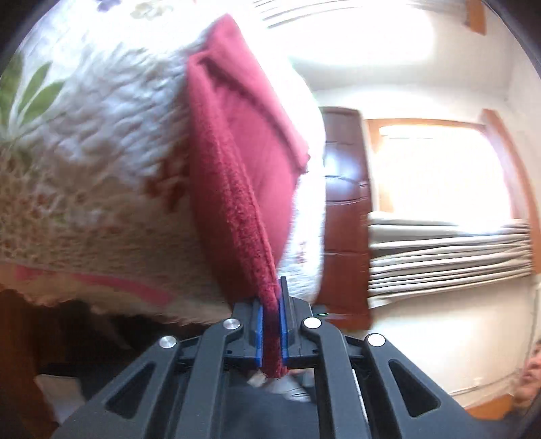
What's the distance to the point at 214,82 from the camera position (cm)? About 24.6 centimetres.
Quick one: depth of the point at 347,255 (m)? About 1.263 metres.
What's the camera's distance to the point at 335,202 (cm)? About 138.1 centimetres.
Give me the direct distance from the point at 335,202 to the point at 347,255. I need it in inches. About 14.7 inches.
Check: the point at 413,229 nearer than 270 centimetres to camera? Yes.
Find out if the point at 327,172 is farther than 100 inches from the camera No.
